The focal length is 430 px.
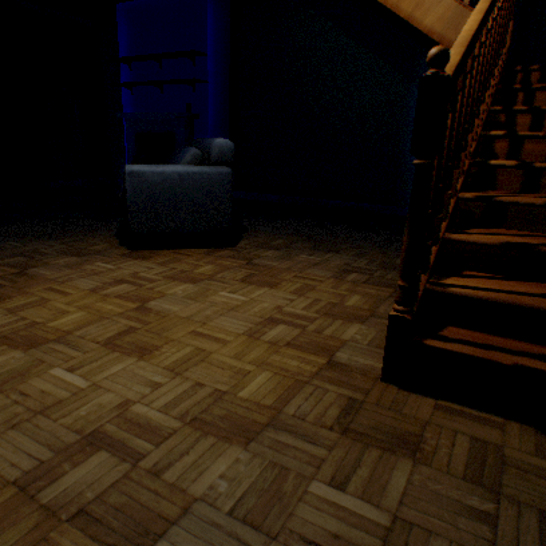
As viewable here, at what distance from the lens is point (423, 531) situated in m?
1.15

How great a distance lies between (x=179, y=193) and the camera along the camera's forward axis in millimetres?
3817

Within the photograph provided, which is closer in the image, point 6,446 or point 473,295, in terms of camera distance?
point 6,446

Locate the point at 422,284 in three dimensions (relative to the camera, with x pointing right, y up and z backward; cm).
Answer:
(68, -5, -199)

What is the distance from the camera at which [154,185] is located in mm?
3742

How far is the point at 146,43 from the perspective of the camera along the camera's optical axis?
7380 mm

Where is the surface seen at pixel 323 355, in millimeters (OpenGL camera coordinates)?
(243, -406, -2101)

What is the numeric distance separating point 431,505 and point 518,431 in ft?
1.88

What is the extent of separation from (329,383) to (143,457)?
83 cm

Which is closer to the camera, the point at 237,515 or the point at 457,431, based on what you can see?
the point at 237,515

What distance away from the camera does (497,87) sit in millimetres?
3485

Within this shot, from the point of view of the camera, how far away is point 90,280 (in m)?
3.06

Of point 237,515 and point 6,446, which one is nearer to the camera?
point 237,515

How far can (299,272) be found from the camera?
345 cm

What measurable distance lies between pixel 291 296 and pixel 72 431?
5.55 feet

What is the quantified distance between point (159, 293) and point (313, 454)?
68.7 inches

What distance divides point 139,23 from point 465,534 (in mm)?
8425

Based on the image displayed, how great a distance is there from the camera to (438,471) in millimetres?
1374

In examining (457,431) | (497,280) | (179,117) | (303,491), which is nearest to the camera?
(303,491)

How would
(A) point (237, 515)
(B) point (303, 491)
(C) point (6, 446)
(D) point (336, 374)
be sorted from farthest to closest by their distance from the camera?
1. (D) point (336, 374)
2. (C) point (6, 446)
3. (B) point (303, 491)
4. (A) point (237, 515)

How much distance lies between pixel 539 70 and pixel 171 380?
151 inches

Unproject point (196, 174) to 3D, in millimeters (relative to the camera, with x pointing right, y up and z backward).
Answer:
(-692, 874, -3819)

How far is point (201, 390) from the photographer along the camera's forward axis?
1.76 m
